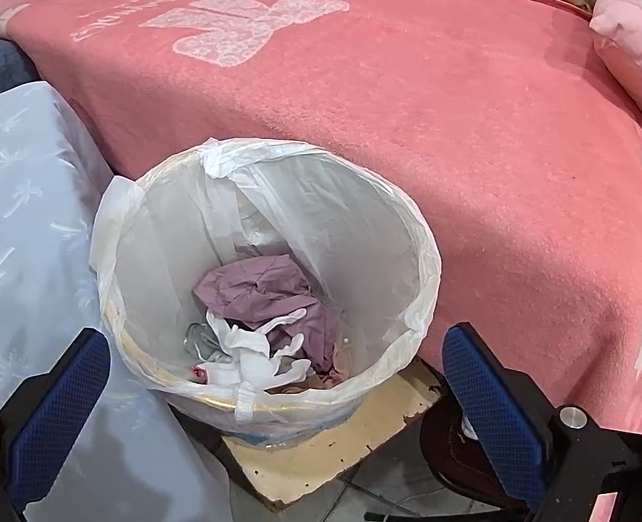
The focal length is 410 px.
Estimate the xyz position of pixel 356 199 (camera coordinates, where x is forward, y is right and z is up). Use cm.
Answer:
(36.4, 3.2, 5.4)

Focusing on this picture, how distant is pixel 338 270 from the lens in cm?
43.9

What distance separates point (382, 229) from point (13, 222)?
33.8 centimetres

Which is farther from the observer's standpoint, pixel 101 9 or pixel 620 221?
pixel 101 9

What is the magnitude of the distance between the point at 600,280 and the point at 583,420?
0.262 meters

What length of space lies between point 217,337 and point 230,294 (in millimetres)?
60

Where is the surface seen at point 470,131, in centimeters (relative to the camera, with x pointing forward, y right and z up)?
(35.3, 14.1, 11.6)

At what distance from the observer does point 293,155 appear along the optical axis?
1.176 ft

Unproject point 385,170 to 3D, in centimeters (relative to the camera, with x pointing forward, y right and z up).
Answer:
(33.5, 5.4, 7.4)

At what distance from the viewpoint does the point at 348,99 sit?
37.1 centimetres

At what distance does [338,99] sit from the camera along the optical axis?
371 mm

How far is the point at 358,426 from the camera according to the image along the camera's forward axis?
461mm

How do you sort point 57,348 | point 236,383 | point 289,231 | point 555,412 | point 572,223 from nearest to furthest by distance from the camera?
point 555,412
point 57,348
point 572,223
point 236,383
point 289,231

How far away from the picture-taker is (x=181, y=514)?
190 mm

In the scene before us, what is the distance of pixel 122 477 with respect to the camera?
0.196 m

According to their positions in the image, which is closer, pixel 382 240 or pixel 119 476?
pixel 119 476

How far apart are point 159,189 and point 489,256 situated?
28.2 cm

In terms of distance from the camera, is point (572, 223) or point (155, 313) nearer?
point (572, 223)

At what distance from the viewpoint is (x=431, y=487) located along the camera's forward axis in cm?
85.5

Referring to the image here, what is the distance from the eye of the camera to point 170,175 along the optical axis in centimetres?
33.6

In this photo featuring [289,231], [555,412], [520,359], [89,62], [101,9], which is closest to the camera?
[555,412]

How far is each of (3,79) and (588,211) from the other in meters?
0.988

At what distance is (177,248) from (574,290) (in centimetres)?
35.9
